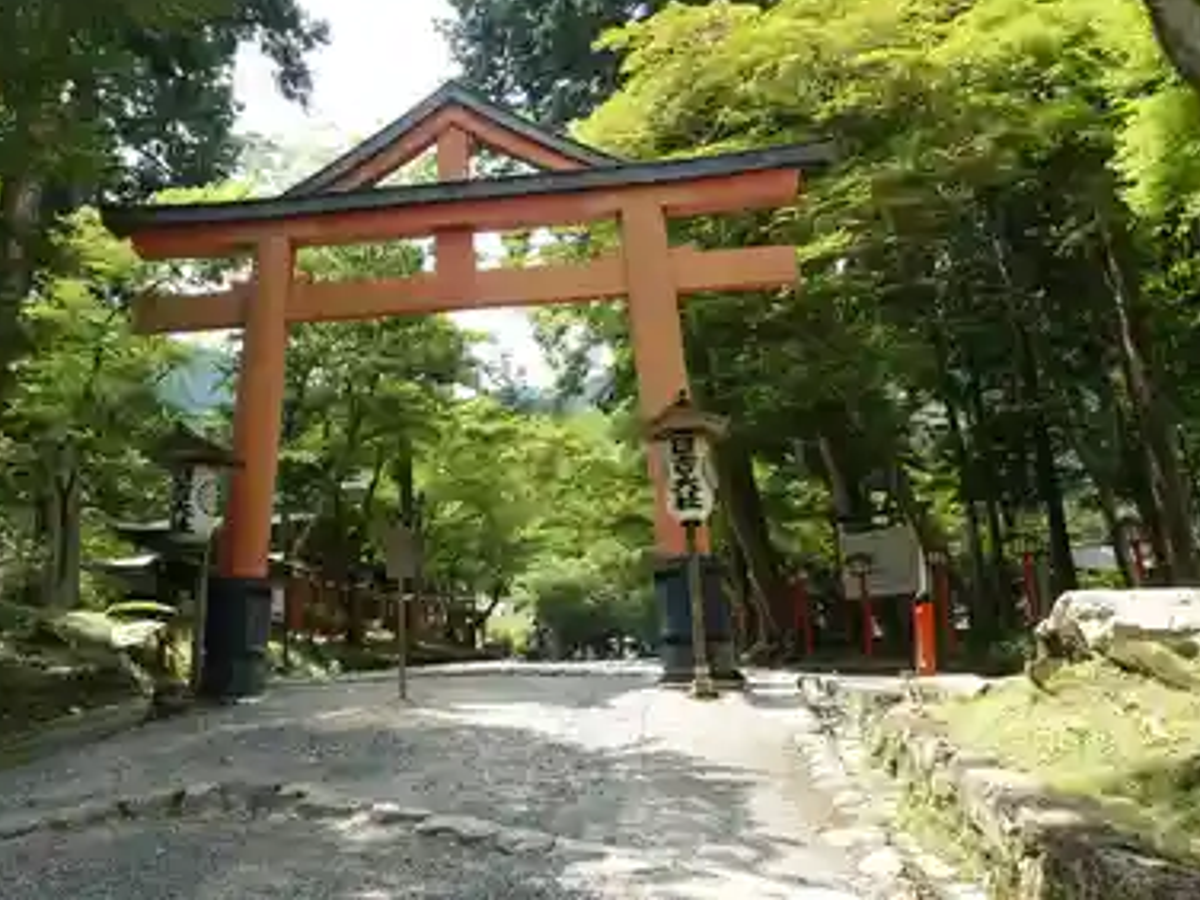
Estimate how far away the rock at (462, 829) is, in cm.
518.4
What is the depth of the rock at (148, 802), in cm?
584.0
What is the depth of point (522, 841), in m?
4.914
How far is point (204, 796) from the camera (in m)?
5.871
